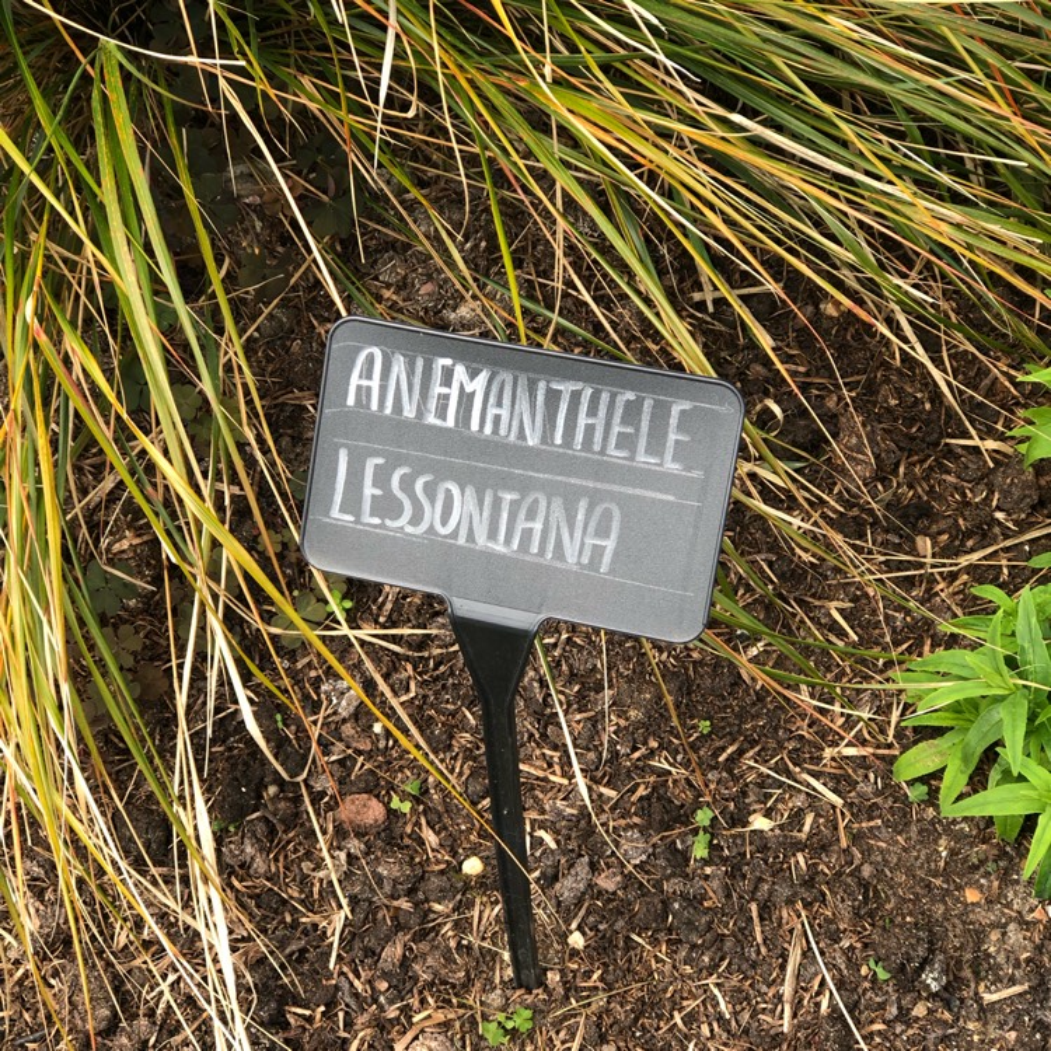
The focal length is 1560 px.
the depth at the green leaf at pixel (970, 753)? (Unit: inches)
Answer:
16.1 in
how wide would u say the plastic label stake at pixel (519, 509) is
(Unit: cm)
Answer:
10.1 cm
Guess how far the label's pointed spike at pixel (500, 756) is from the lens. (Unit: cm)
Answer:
37.4 cm
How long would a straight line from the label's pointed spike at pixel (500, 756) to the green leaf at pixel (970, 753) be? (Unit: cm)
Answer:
12.7 cm
